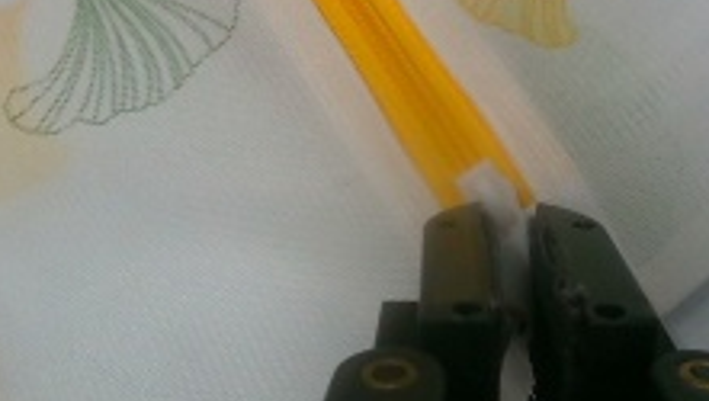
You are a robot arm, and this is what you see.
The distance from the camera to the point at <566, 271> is 3.2 inches.
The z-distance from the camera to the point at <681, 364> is 2.7 inches.
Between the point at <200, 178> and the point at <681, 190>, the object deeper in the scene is the point at <200, 178>.
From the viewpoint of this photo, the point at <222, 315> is 5.0 inches away.
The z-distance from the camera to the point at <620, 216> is 4.5 inches.
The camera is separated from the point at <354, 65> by 5.1 inches.
